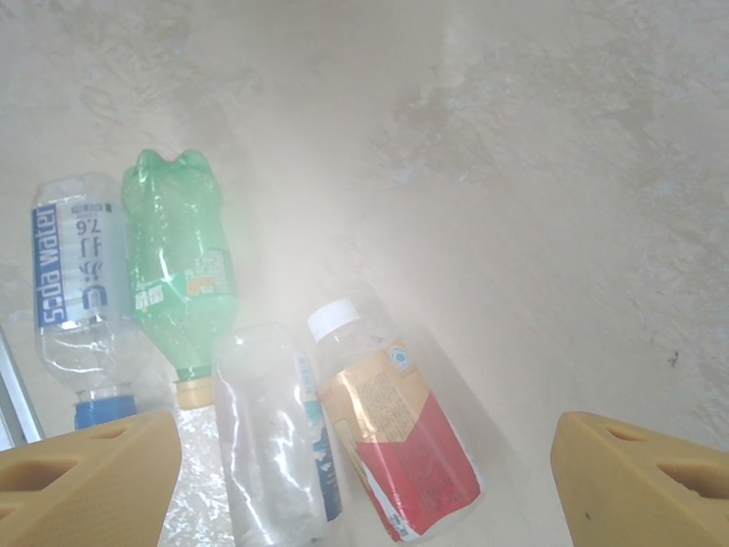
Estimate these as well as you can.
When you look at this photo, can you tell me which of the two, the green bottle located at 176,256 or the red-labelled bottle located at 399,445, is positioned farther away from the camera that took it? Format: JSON {"answer": "green bottle"}
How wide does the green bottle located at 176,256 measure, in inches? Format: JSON {"answer_in": 2.4}
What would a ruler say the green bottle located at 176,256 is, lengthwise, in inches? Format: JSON {"answer_in": 6.0}
